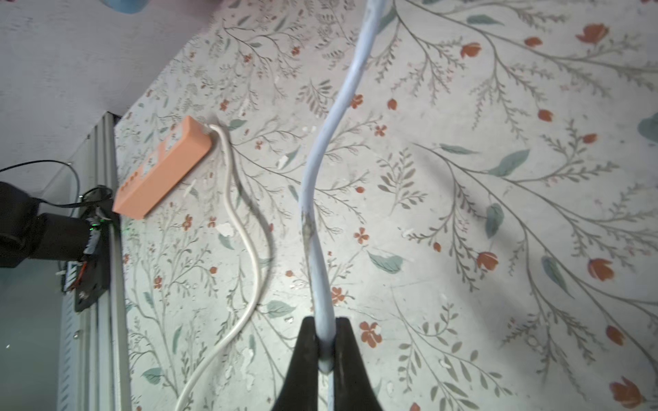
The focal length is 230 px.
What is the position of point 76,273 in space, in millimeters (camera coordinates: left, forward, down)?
(395, 363, 107)

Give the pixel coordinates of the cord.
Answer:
[314, 178]

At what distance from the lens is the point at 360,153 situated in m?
0.22

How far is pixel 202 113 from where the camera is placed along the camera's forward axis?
35.8 centimetres

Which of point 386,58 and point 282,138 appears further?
point 282,138

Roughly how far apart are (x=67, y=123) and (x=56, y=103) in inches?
1.71

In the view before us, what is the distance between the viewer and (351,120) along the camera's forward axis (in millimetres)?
232

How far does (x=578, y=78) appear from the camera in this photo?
0.16m

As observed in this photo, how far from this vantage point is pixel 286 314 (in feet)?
0.67

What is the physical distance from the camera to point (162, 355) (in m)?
0.26

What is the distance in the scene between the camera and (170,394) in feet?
0.77

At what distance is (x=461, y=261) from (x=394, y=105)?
13.9 centimetres

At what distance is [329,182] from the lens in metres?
0.22

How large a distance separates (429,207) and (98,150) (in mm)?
663

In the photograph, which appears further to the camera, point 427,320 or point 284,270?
point 284,270

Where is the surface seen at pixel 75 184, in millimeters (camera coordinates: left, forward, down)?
(541, 494, -34)

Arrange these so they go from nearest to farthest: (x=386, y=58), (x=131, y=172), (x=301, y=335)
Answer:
(x=301, y=335), (x=386, y=58), (x=131, y=172)
